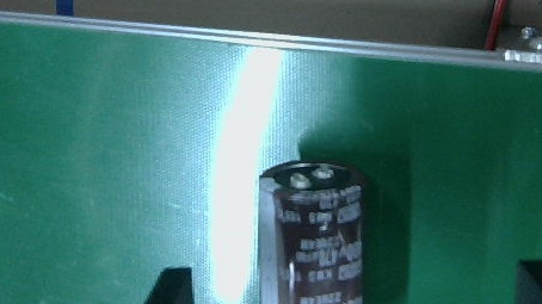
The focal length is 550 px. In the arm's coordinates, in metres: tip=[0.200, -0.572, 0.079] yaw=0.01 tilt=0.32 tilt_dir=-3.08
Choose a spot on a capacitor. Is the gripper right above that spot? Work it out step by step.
Capacitor: at (310, 202)
Where the gripper would land: (351, 277)
Gap right in the picture ≈ -0.007 m
Gap up in the picture ≈ 0.028 m
Picture right, in the arm's axes = (cos(yaw), sin(yaw)) = (cos(0.01), sin(0.01)) = (1.000, 0.010)
Picture up, in the arm's axes = (-sin(yaw), cos(yaw)) = (-0.010, 1.000)
Move = gap right * picture right + gap up * picture up = -0.007 * (1.000, 0.010) + 0.028 * (-0.010, 1.000) = (-0.007, 0.028) m
Target = tip + move = (0.200, -0.572) + (-0.007, 0.028) = (0.193, -0.544) m
Length of the move = sqrt((-0.007)^2 + 0.028^2) = 0.029 m
Lined up (within 0.02 m)? 0.029 >= 0.02, so no
